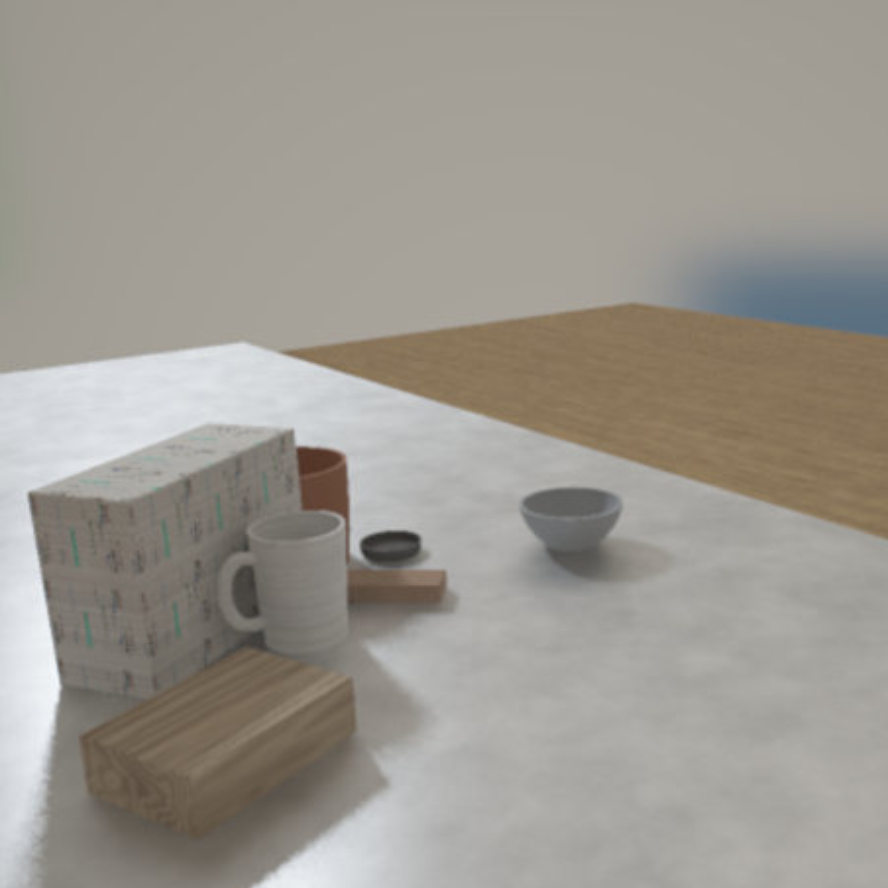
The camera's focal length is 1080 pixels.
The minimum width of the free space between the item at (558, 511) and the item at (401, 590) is 10.0 cm.
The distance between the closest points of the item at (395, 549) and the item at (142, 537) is 8.0 cm.
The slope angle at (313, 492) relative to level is 89°.
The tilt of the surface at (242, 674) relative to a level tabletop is 0°.
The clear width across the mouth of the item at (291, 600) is 6.5 cm.
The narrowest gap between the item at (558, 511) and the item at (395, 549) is 9.3 cm.
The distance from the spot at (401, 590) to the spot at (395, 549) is 12.0 cm.
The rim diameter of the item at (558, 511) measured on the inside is 8.7 cm.
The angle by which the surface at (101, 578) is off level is 90°.
